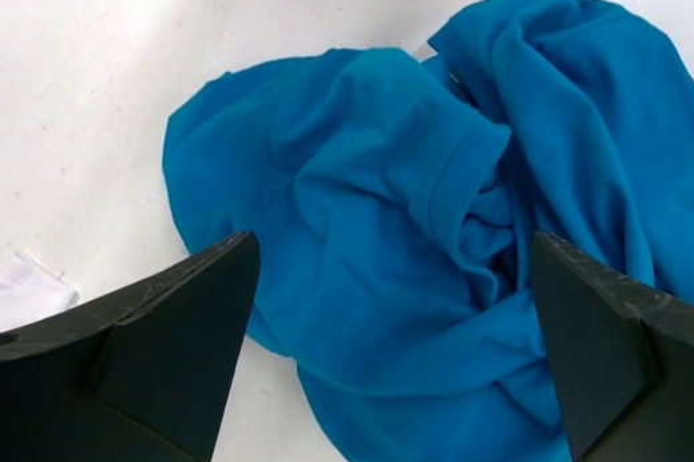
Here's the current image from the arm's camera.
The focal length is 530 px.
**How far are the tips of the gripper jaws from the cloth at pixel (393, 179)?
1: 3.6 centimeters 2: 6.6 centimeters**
2: 6.6 centimeters

